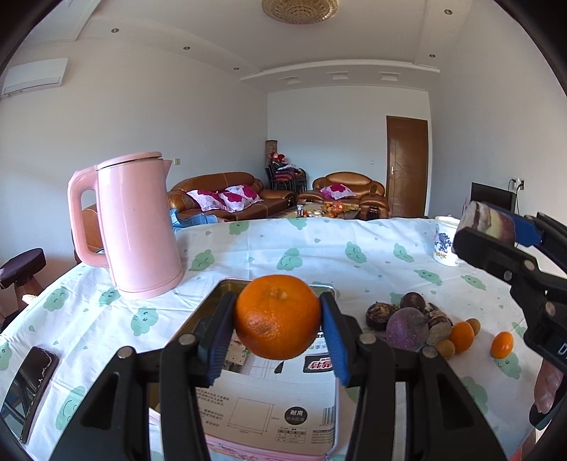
<question>Is it the pink kettle seen at (138,227) or the desk seen at (319,251) that's closer to the camera?</question>
<answer>pink kettle</answer>
<question>Tell me how far it is between point (263,67) and point (244,79). Measure in m.</question>
<answer>0.51</answer>
<question>What's farther from the viewpoint: point (263,67) or point (284,114)?</question>
<answer>point (284,114)</answer>
<question>camera to point (244,79) distance pls
Measure in m.</question>
<answer>3.34</answer>
<question>Estimate the distance between the camera and point (309,146). Measure in m.</question>
<answer>4.21</answer>
<question>How far is point (372,199) from me, looking through this camera (m)?</question>
<answer>3.23</answer>
